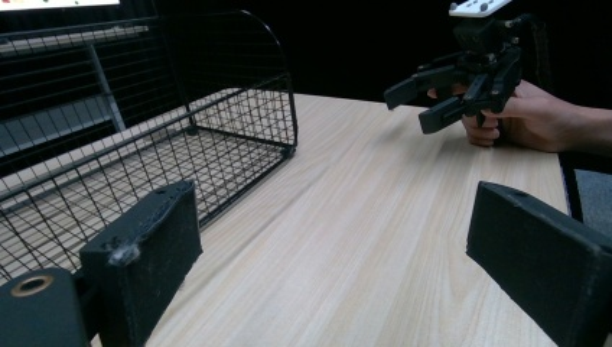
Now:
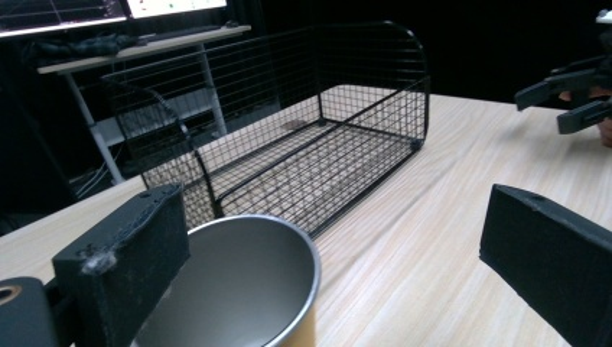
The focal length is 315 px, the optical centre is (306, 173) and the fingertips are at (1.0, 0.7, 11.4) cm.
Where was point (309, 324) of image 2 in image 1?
out of view
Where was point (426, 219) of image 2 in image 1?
[285, 236]
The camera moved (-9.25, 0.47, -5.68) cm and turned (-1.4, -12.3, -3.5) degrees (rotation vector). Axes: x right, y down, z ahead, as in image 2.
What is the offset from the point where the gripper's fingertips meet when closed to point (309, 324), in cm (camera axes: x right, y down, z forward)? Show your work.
Same point in image 1: out of view, so can't triangulate
Depth by eye ≈ 12.6 cm
Right of the camera = (x - centre x) * depth / focal length = (309 - 306) * 12.6 / 315 = 0.1 cm
Down from the camera = (y - centre y) * depth / focal length = (324 - 173) * 12.6 / 315 = 6.0 cm
Offset = (right, down, depth) - fingertips = (0.1, 6.0, 12.6) - (1.0, 0.7, 11.4) = (-0.9, 5.3, 1.2) cm
Between the fingers? no
